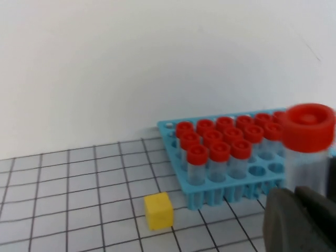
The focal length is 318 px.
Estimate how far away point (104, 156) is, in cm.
64.4
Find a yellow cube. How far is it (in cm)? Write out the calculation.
Position in the image: (158, 210)
Endpoints: (155, 194), (162, 229)
Size in the image = √((162 - 155)² + (229 - 194)²) = 36 px
Actual size ≈ 5.2 cm
Depth = focal length · actual size / size in the image = 318 · 5.2 / 36 = 45.9 cm
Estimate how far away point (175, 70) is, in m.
0.609
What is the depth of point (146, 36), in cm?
56.2
